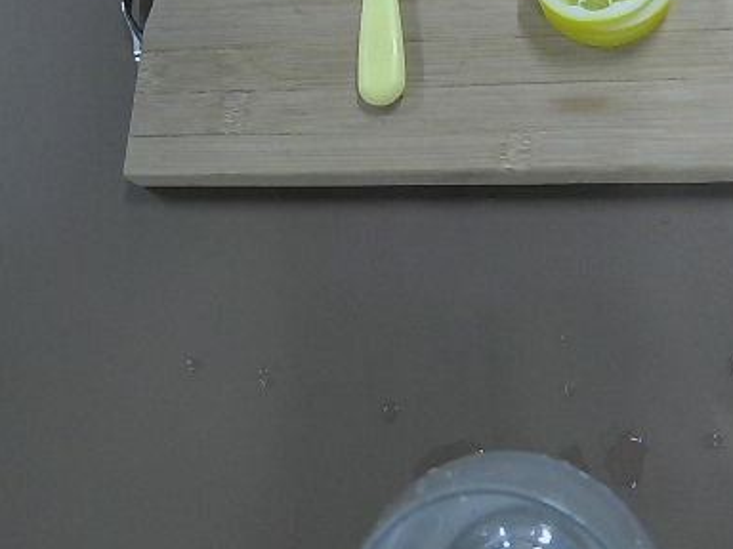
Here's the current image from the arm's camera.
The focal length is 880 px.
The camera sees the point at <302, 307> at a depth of 40.5cm.
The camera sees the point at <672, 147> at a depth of 36.3cm.
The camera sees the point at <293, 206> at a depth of 41.6cm.
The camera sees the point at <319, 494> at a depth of 38.6cm.
